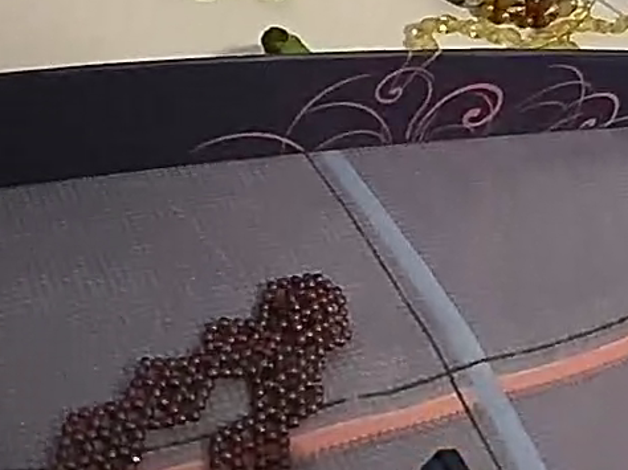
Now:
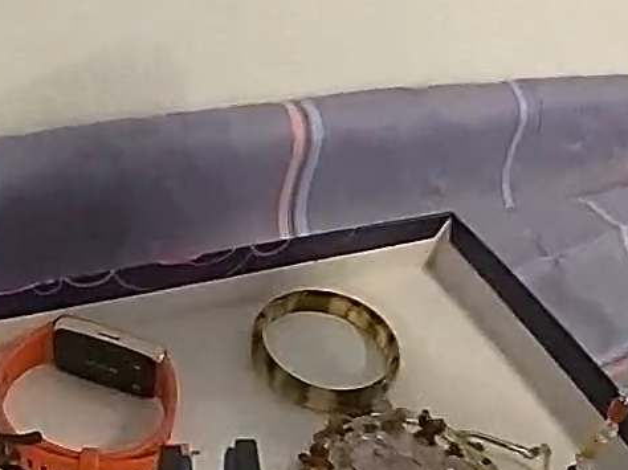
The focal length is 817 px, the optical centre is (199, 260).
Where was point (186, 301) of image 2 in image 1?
out of view
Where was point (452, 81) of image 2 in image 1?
out of view
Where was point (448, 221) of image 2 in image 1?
out of view
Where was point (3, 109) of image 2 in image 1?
out of view
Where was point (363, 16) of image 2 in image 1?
out of view
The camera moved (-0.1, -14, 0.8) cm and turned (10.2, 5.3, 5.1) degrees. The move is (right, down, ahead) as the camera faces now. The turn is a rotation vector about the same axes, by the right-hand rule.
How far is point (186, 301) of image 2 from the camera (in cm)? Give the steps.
Same point in image 1: out of view, so can't triangulate
Depth ~ 33.1 cm
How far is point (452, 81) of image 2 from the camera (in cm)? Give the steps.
Same point in image 1: out of view, so can't triangulate
Depth ~ 47.2 cm
